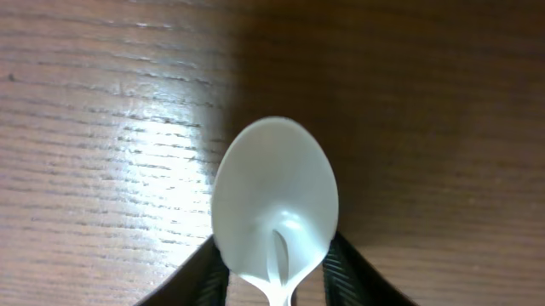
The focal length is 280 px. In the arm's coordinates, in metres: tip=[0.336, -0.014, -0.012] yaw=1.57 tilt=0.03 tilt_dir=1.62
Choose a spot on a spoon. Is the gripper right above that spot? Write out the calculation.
Spoon: pixel (274, 200)
Where the gripper would land: (269, 253)
Gap right in the picture ≈ 0.001 m
Gap up in the picture ≈ 0.026 m
Picture right, in the arm's axes = (cos(yaw), sin(yaw)) = (cos(1.57), sin(1.57)) = (0.001, 1.000)
Picture up, in the arm's axes = (-sin(yaw), cos(yaw)) = (-1.000, 0.001)
Move = gap right · picture right + gap up · picture up = 0.001 · (0.001, 1.000) + 0.026 · (-1.000, 0.001) = (-0.026, 0.001) m
Goal = tip + move = (0.336, -0.014) + (-0.026, 0.001) = (0.310, -0.013) m
Length of the move = √((-0.026)² + 0.001²) = 0.026 m
Lined up (within 0.02 m)? 0.026 ≥ 0.02, so no
